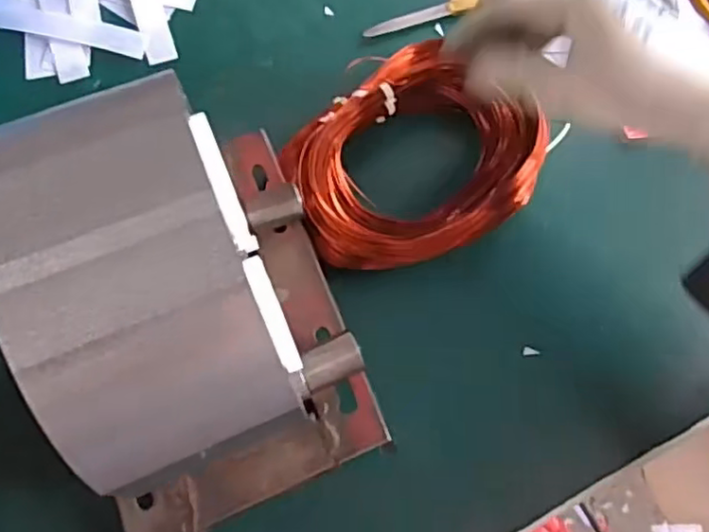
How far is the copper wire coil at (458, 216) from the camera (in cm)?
40.7
